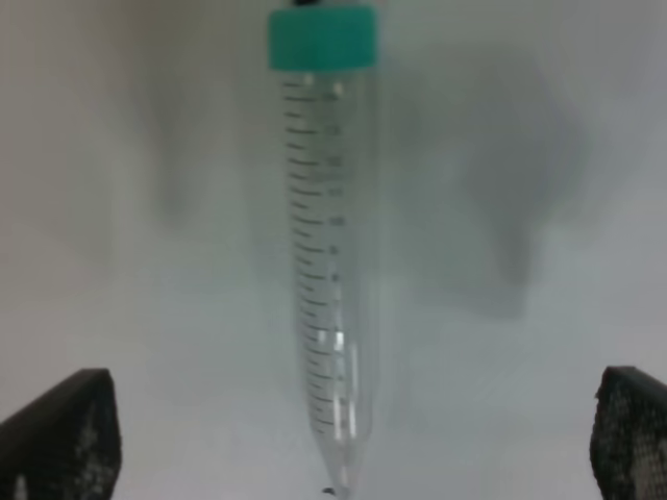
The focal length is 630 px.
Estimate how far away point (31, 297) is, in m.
0.161
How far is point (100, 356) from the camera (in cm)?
16.6
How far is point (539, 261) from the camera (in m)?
0.154
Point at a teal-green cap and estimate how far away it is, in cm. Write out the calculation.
Position in the image: (311, 39)
Endpoints: (268, 40), (376, 37)
Apparent span = sqrt((376 - 268)^2 + (40 - 37)^2) = 108 px
True span ≈ 2.3 cm
Depth = focal length * true span / apparent span = 630 * 2.3 / 108 = 13.4 cm
